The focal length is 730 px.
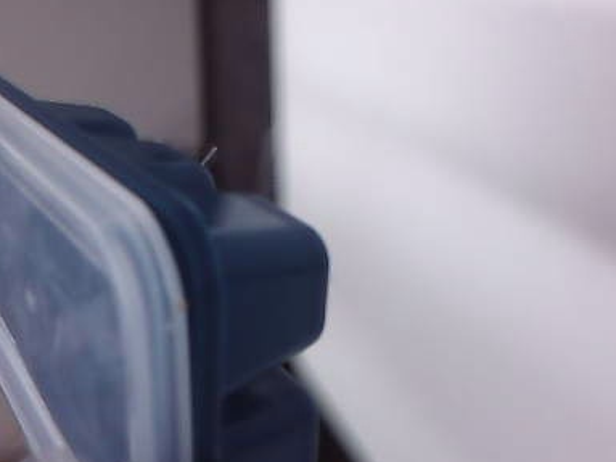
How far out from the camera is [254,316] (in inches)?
4.64

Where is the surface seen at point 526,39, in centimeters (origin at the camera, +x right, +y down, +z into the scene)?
(7.9, -7.0, 27.4)

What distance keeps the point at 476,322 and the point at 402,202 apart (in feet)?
0.254

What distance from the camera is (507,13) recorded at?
0.283 meters

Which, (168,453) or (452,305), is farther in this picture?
(452,305)

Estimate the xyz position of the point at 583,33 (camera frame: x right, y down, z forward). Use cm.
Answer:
(9.0, -6.5, 24.8)

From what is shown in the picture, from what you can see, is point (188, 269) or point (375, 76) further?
point (375, 76)

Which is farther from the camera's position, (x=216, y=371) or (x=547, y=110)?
(x=547, y=110)

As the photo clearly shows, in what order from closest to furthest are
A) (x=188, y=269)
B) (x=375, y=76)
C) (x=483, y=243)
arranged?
1. (x=188, y=269)
2. (x=483, y=243)
3. (x=375, y=76)

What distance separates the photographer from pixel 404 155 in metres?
0.367

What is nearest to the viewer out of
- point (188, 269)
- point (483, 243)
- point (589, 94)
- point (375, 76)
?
point (188, 269)

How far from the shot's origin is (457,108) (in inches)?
12.54

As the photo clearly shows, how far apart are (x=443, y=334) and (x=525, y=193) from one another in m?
0.093

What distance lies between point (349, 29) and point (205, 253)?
0.334m

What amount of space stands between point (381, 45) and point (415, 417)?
0.191 metres

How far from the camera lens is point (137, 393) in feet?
0.329

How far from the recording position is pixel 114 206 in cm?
10.2

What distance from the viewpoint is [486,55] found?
297mm

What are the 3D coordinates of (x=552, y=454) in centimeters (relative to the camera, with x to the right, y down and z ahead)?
(9.0, 8.3, 28.7)

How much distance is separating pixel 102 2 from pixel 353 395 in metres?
0.915

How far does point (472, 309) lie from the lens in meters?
0.326

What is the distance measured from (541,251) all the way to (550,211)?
1.6 cm

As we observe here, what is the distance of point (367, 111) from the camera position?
40.1 centimetres
